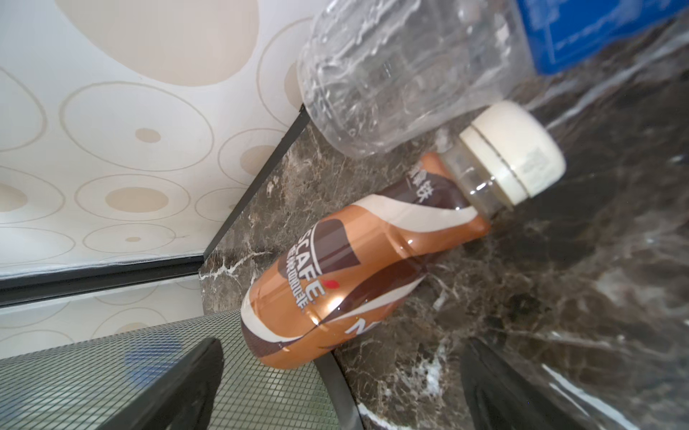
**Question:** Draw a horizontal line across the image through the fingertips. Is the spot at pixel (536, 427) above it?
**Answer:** no

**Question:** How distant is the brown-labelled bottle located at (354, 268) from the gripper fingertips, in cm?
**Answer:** 3.1

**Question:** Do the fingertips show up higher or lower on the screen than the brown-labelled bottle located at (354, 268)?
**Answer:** lower

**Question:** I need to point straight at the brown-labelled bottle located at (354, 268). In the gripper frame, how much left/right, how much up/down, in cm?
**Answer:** right: 0.6 and up: 2.4

